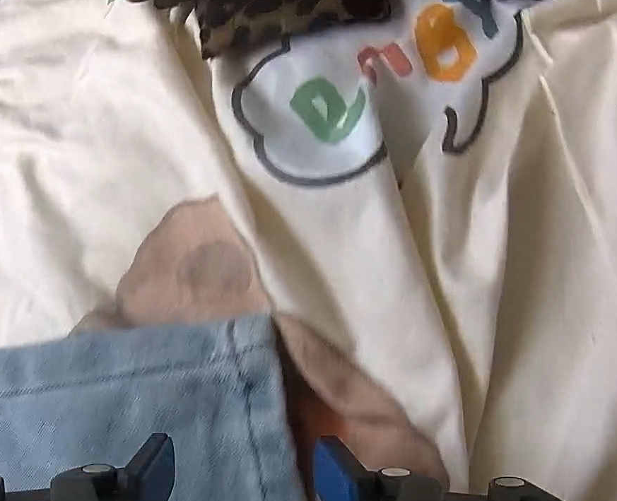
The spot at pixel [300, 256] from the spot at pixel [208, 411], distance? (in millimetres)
about 67 millimetres
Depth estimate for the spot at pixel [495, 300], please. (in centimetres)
about 16.5 centimetres
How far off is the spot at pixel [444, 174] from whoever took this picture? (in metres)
about 0.183 metres
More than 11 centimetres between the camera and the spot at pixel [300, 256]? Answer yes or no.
yes
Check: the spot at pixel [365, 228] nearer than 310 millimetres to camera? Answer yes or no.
yes
